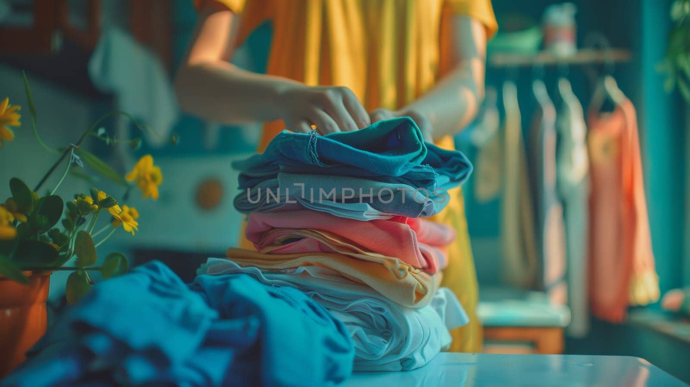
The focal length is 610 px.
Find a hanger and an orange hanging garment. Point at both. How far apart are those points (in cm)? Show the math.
Hanger: pixel (604, 77), depth ≈ 198.7 cm
Orange hanging garment: pixel (618, 216), depth ≈ 179.0 cm
Difference across the image ≈ 45.1 cm
Depth difference = 198.7 - 179.0 = 19.7 cm
Straight-line distance = √(difference across the image² + depth difference²) = √(45.1² + 19.7²) = 49.2 cm
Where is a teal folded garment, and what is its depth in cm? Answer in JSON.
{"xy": [359, 156], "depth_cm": 68.3}
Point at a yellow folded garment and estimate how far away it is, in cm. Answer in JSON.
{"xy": [352, 270], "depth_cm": 68.5}
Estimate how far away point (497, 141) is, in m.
1.986
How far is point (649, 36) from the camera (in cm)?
188.3
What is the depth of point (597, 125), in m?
1.883
